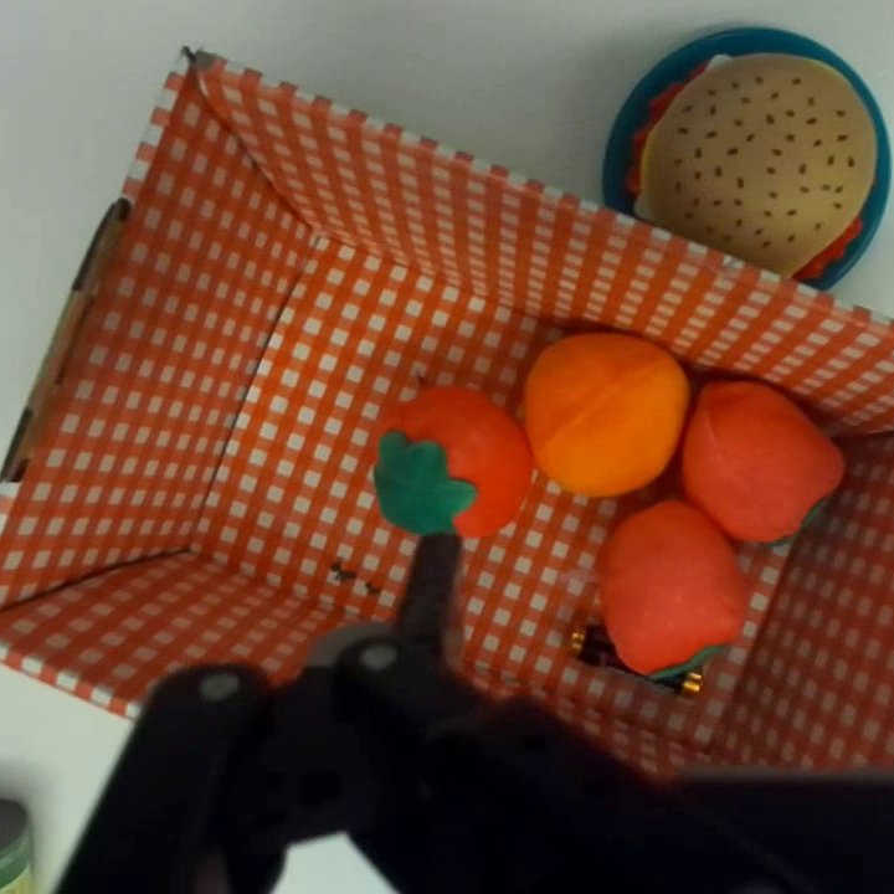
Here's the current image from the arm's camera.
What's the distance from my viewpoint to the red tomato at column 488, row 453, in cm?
29.5 cm.
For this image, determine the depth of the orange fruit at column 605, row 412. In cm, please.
30.1 cm.
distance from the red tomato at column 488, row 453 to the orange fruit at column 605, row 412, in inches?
1.6 in.
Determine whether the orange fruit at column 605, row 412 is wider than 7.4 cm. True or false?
False.
